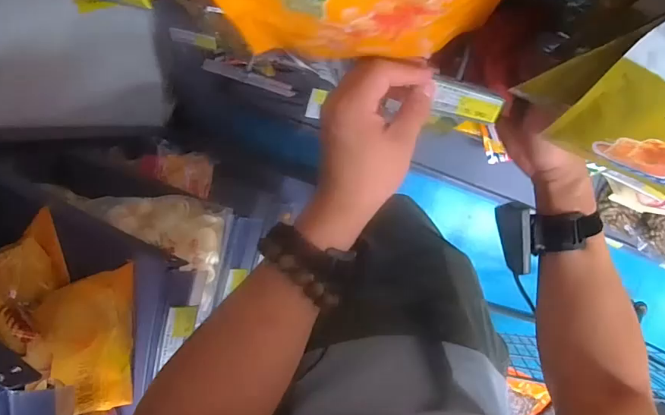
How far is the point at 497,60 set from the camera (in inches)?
14.19

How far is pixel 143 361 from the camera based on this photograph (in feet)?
1.518

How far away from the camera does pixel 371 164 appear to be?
1.232ft

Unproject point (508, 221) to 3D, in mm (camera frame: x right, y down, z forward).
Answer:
(170, 14, 432)

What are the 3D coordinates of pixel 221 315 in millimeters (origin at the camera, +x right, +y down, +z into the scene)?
(-94, 90, 379)

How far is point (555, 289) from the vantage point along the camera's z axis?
0.406 metres

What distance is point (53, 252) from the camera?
0.429 metres

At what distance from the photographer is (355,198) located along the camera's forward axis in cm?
38.2

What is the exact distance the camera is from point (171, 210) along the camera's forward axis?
617 millimetres

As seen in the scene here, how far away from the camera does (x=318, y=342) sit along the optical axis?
0.545m

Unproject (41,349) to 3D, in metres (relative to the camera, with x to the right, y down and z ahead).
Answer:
(-0.244, 0.116, 0.320)

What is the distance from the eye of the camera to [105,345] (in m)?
0.388

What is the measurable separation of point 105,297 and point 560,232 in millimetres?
424
